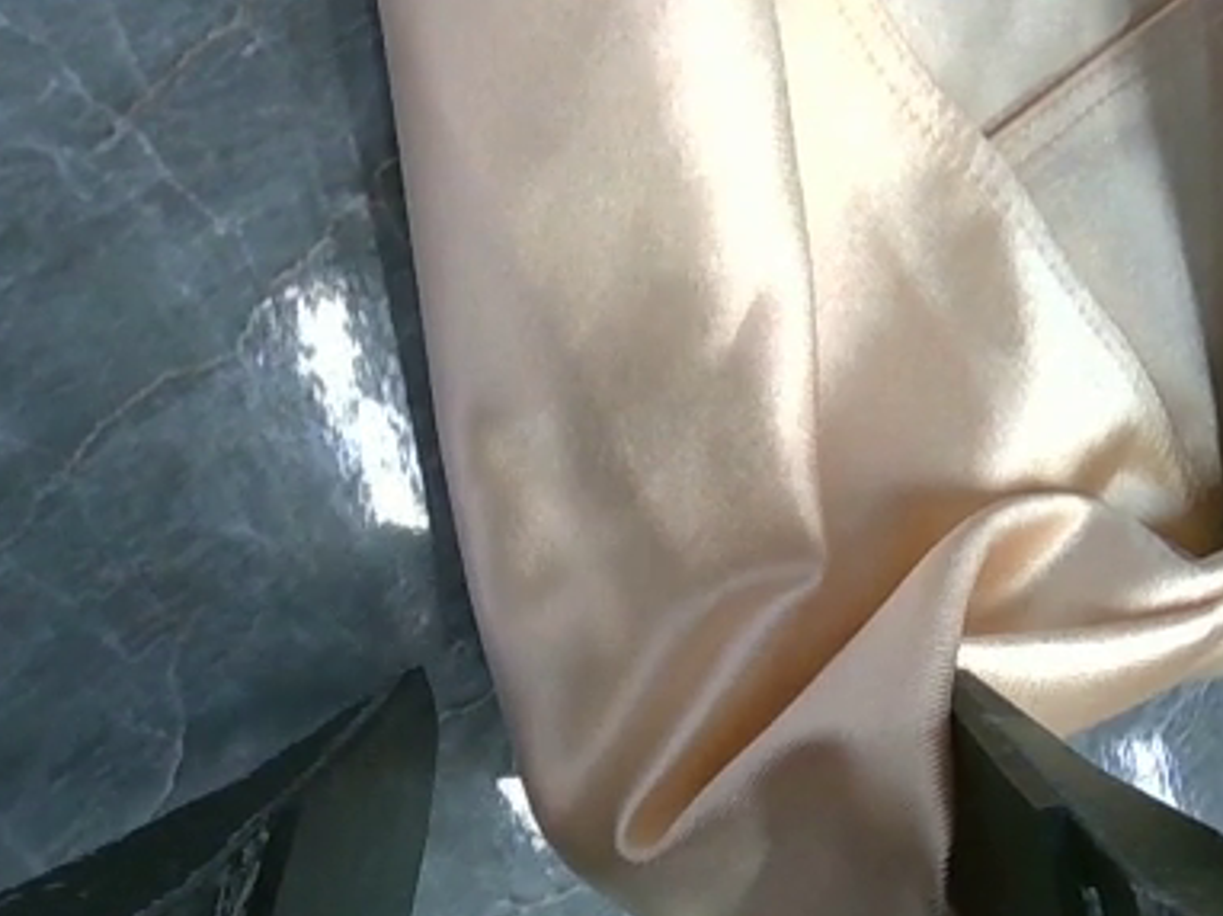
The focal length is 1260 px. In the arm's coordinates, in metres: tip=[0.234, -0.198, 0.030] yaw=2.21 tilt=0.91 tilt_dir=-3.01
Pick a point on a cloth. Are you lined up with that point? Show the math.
Cloth: at (856, 132)
Spot straight below the gripper: (673, 704)
Error right in the picture ≈ 0.041 m
Error up in the picture ≈ 0.073 m
Picture right, in the arm's axes = (cos(yaw), sin(yaw)) = (cos(2.21), sin(2.21)) = (-0.597, 0.803)
Picture up, in the arm's axes = (-sin(yaw), cos(yaw)) = (-0.803, -0.597)
Move = error right * picture right + error up * picture up = 0.041 * (-0.597, 0.803) + 0.073 * (-0.803, -0.597) = (-0.083, -0.011) m
New position = tip + move = (0.234, -0.198) + (-0.083, -0.011) = (0.151, -0.209) m
Distance to move = sqrt((-0.083)^2 + (-0.011)^2) = 0.084 m
Lined up (within 0.02 m)? 0.084 >= 0.02, so no
